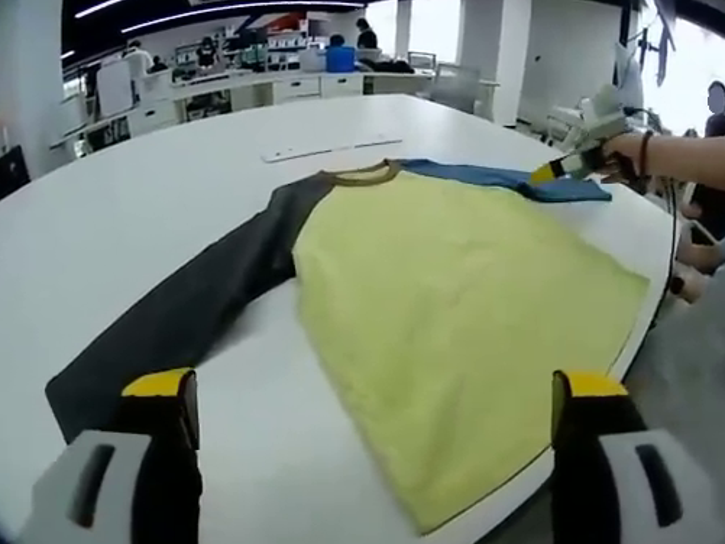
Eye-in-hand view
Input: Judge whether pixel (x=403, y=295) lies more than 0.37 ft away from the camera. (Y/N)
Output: Y
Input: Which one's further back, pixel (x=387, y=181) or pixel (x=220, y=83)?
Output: Pixel (x=220, y=83), it's more distant.
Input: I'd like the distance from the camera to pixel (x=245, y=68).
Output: It's about 13.4 ft away.
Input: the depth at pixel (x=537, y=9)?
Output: 10.0 ft, roughly.
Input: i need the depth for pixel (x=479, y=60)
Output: 11.3 ft from the camera.
